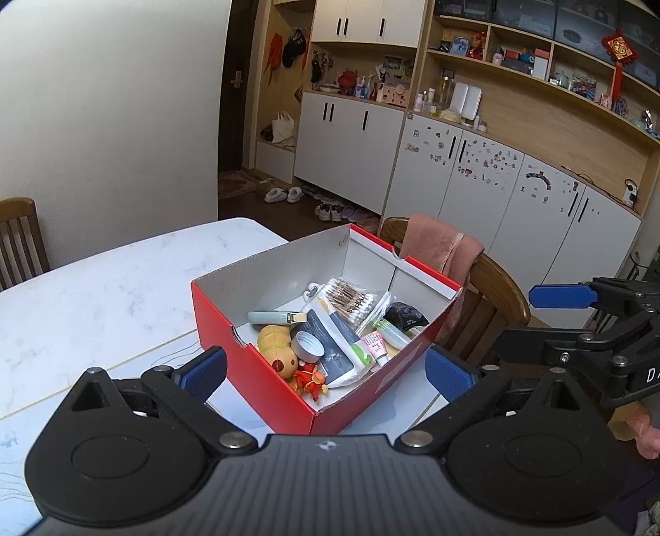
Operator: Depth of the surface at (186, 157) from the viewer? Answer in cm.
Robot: The depth is 119 centimetres.
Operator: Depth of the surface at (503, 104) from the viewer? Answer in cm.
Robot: The depth is 159 centimetres.
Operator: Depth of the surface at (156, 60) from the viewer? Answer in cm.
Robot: The depth is 84 centimetres.
